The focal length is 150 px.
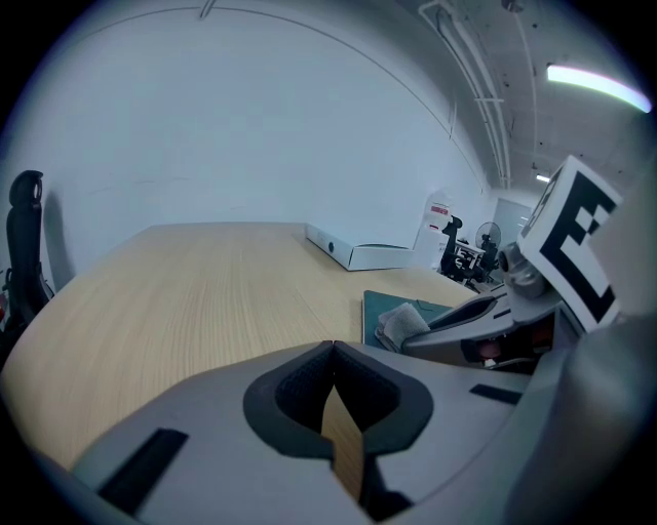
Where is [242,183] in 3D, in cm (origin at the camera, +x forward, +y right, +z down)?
(69.4, -45.5, -41.6)

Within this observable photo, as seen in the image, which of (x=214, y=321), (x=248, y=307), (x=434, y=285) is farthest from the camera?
(x=434, y=285)

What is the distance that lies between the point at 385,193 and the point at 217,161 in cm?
120.3

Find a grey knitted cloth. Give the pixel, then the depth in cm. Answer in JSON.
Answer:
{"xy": [402, 325], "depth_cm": 13.4}

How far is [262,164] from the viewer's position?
27.72 inches

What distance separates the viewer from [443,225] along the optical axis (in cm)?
154.9

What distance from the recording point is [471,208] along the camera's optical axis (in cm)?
238.0

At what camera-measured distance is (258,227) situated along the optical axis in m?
0.657

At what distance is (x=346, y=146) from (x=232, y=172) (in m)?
0.722

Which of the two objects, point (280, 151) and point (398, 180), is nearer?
point (280, 151)

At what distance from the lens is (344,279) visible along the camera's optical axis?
0.326 metres

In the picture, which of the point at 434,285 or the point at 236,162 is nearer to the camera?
the point at 434,285

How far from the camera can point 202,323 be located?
152mm

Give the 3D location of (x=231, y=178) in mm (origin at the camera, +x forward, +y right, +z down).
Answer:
(658, -504, -429)

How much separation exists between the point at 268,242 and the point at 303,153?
648mm

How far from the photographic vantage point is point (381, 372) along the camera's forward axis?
6.1 cm

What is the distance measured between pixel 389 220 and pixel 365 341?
1390 millimetres

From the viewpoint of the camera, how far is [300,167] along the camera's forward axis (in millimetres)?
810

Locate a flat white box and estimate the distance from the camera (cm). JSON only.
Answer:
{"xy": [354, 249], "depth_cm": 33.9}
